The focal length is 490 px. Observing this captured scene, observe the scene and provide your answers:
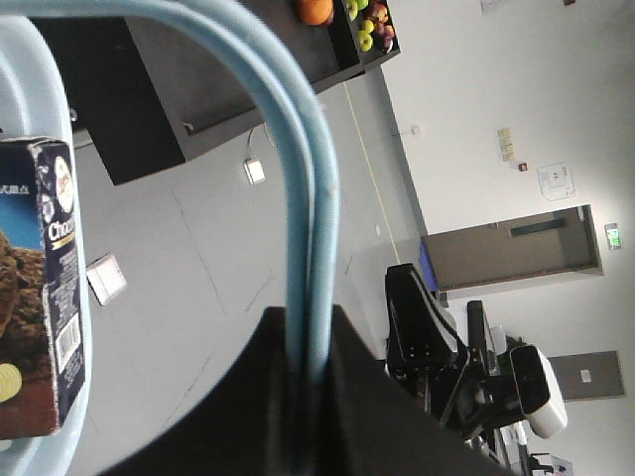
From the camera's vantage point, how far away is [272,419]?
0.071 metres

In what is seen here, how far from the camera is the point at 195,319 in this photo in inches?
66.93

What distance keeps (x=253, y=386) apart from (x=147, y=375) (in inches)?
59.78

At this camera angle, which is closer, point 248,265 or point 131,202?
point 131,202

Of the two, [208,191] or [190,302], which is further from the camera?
[208,191]

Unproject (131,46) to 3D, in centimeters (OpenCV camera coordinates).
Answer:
(-17.1, -16.8, 48.5)

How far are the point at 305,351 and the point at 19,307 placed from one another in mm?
146

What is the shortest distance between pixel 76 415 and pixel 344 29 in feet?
4.323

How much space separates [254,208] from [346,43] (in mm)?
1140

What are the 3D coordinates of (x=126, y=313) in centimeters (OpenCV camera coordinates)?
(-51.7, 28.2, 142.0)

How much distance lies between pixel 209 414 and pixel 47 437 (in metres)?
0.193

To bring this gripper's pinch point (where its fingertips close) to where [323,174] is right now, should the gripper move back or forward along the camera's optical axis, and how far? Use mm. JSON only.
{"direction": "back", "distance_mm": 30}

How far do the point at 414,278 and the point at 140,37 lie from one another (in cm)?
35.6

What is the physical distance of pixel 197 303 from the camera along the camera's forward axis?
173.1 cm

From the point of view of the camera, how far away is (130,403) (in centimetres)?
138.5

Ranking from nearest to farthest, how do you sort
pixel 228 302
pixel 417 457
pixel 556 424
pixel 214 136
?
pixel 417 457 < pixel 556 424 < pixel 214 136 < pixel 228 302

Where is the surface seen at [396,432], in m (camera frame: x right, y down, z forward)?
(0.013, 0.030, 0.069)

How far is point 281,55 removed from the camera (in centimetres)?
8.7

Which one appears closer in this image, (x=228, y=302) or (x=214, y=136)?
(x=214, y=136)

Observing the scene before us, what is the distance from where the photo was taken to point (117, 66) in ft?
1.607

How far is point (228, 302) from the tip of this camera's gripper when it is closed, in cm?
184.7

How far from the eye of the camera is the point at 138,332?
4.771 feet

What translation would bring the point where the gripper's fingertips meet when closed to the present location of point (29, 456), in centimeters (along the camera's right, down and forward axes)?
(-12.4, 7.8, 9.9)

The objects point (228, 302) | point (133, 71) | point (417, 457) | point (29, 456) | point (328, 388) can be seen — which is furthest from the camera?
point (228, 302)

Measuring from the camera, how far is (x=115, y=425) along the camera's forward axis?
1.325 metres

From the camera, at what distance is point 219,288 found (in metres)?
1.892

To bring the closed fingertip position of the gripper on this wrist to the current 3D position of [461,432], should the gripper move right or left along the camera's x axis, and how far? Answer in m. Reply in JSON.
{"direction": "right", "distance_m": 0.118}
